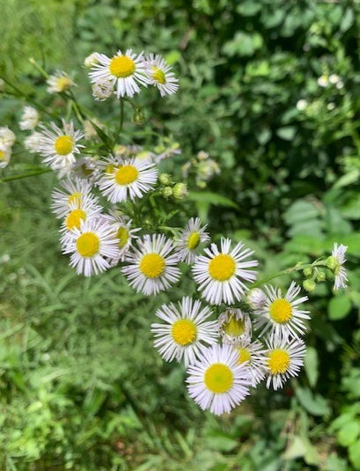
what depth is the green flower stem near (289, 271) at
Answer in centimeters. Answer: From the viewpoint of this photo, the green flower stem near (289, 271) is 19.3 cm away.
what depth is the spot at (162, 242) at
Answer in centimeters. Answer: From the viewpoint of this photo, the spot at (162, 242) is 19.9 cm away.
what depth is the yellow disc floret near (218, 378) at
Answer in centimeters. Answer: From the viewpoint of this photo, the yellow disc floret near (218, 378) is 19.3 cm away.
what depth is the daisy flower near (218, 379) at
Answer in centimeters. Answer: From the viewpoint of this photo, the daisy flower near (218, 379) is 19.3 cm away.
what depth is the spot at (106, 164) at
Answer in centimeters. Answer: From the viewpoint of this photo, the spot at (106, 164) is 20.5 cm away.
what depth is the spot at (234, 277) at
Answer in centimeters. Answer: From the viewpoint of this photo, the spot at (234, 277) is 19.8 cm away.
